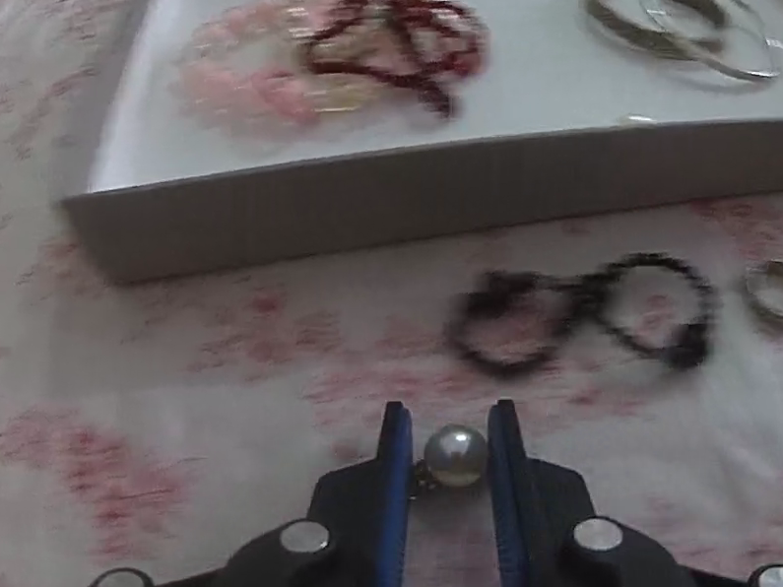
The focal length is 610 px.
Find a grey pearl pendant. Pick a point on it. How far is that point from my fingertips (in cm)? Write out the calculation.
Where the fingertips would meet: pixel (448, 432), depth ≈ 13.1 cm
Grey pearl pendant: pixel (454, 451), depth ≈ 12.0 cm
Ahead = object depth − fingertip depth = 12.0 − 13.1 = -1.1 cm
Right of the fingertips ≈ 0.1 cm
Down from the fingertips ≈ 0.1 cm
Distance = √(ahead² + right² + down²) = √((-1.1)² + 0.1² + 0.1²) = 1.1 cm
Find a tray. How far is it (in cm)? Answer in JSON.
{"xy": [159, 189], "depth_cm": 12.5}
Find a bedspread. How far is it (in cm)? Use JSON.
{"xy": [11, 465], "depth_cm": 11.6}
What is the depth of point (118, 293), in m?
0.149
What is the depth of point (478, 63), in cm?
20.8
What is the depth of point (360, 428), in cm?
13.0
